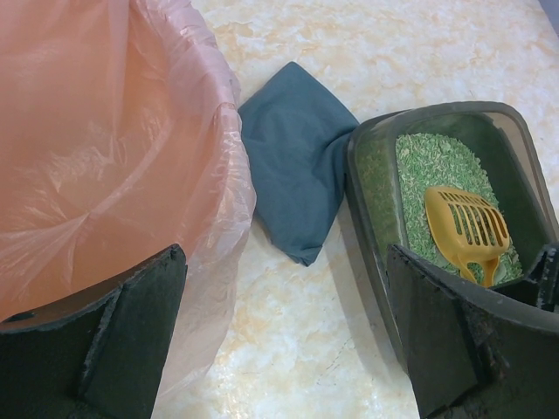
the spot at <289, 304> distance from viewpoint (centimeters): 41.0
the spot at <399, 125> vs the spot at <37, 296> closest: spot at <37, 296>
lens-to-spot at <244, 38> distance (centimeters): 50.4
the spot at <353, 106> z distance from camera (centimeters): 51.3
